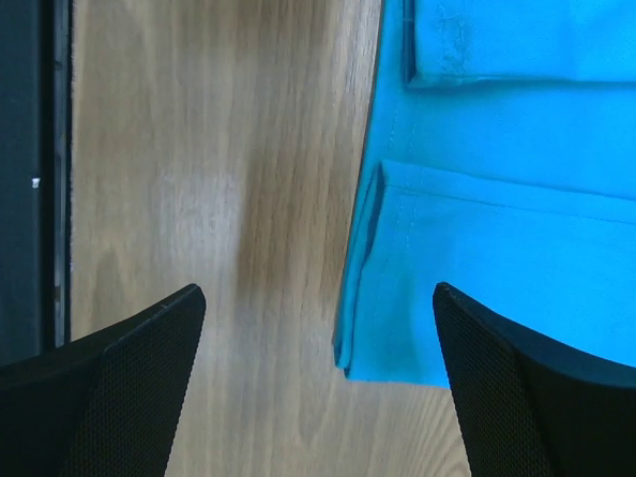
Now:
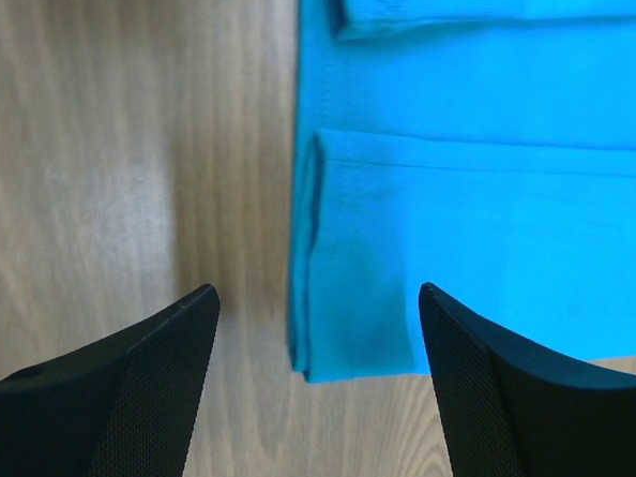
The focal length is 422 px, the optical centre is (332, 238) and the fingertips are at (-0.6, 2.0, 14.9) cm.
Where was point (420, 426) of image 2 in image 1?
[446, 442]
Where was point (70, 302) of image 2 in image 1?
[161, 280]
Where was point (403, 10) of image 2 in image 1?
[464, 67]
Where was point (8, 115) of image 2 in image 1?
[141, 125]
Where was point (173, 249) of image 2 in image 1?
[248, 247]
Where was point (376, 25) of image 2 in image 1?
[440, 78]
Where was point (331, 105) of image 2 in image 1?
[396, 141]
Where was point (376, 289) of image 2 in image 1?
[419, 304]
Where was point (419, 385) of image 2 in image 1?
[449, 401]
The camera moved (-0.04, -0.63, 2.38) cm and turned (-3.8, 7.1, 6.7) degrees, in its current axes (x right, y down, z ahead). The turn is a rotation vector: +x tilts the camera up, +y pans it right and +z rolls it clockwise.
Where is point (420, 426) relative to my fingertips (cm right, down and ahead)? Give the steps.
Match in image 1: (446, 442)
Lens distortion: small
Without the rotation = (446, 442) rotated by (3.8, -7.1, -6.7) degrees = (409, 393)
Disparity in y = 393 - 426 = -33 px
Pixels from centre = 393 - 238 = 155 px
Depth = (focal length * move down - pixels from centre * move ahead) / disparity = (422 * (-0.63) - 155 * 2.38) / (-33) = (-265.86 - 368.9) / (-33) = -634.76 / (-33) = 19.2 cm
Right of the camera = (x - centre x) * depth / focal length = (420 - 332) * 19.2 / 422 = 4.0 cm
Down from the camera = (y - centre y) * depth / focal length = (426 - 238) * 19.2 / 422 = 8.6 cm
Offset = (right, down, depth) - fingertips = (4.0, 8.6, 19.2) - (-0.6, 2.0, 14.9) = (4.6, 6.6, 4.3) cm
Between the fingers? no
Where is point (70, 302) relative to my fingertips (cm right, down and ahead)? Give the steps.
Match in image 1: (161, 280)
Lens distortion: small
Without the rotation = (161, 280) rotated by (3.8, -7.1, -6.7) degrees = (103, 277)
Disparity in x = 103 - 70 = 33 px
Pixels from centre = 103 - 332 = -229 px
Depth = (focal length * move right - pixels from centre * move ahead) / disparity = (422 * (-0.04) - (-229) * 2.38) / 33 = (-16.88 - (-545.02)) / 33 = 528.14 / 33 = 16.0 cm
Right of the camera ~ -10.1 cm
Down from the camera ~ 2.5 cm
Offset = (right, down, depth) - fingertips = (-10.1, 2.5, 16.0) - (-0.6, 2.0, 14.9) = (-9.5, 0.5, 1.1) cm
Between the fingers? no
